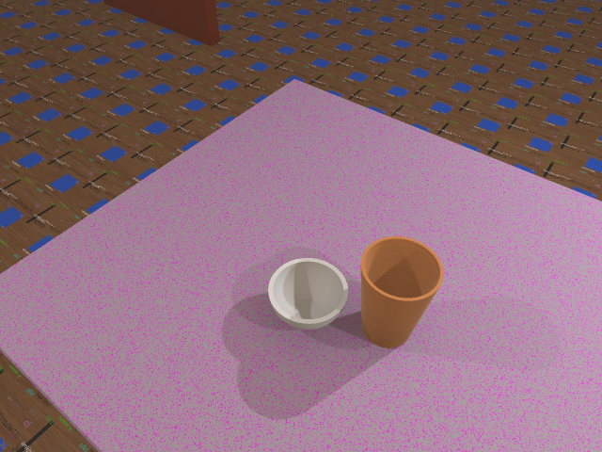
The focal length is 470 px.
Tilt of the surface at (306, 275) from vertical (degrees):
26
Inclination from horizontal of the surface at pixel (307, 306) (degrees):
0
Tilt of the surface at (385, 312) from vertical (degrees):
6
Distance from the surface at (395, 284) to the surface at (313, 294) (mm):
90
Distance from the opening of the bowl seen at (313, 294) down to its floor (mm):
39
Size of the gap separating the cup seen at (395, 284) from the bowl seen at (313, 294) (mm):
14
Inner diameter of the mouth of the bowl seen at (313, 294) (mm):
72
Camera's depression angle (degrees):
47
